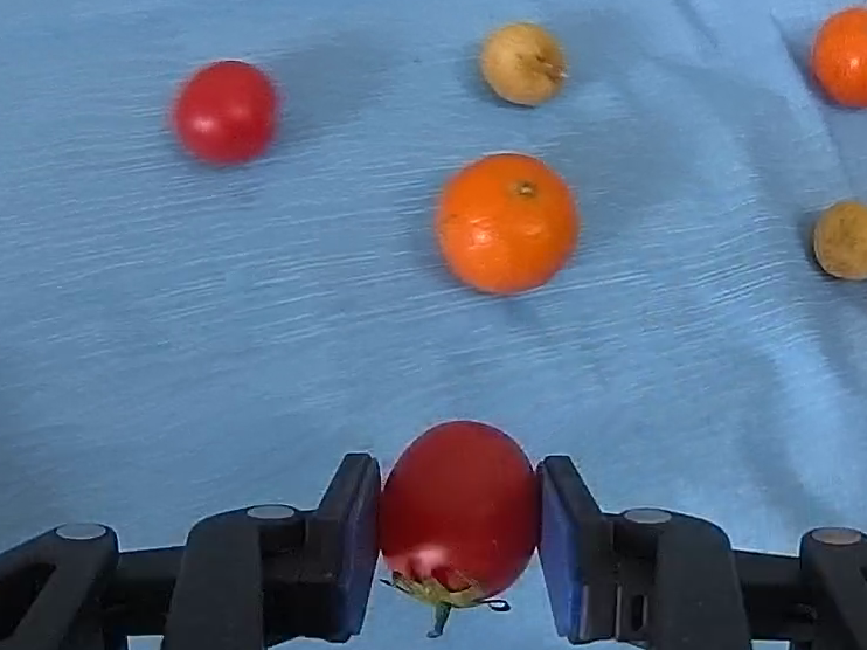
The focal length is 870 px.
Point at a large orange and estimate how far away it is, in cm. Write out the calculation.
Position in the image: (506, 223)
Endpoints: (436, 240), (577, 207)
Size in the image = √((577 - 436)² + (240 - 207)²) = 145 px
Real size ≈ 3.9 cm
Distance from the camera = focal length × real size / size in the image = 870 × 3.9 / 145 = 23.4 cm
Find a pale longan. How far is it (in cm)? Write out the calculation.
Position in the image: (521, 62)
Endpoints: (478, 64), (567, 64)
Size in the image = 567 - 478 = 89 px
Real size ≈ 2.7 cm
Distance from the camera = focal length × real size / size in the image = 870 × 2.7 / 89 = 26.4 cm
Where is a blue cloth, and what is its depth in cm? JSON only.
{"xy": [19, 303], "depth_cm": 22.3}
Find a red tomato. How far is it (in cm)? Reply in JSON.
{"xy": [458, 509], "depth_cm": 12.9}
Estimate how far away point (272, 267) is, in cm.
23.8
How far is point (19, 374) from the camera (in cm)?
21.5
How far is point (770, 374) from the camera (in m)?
0.243
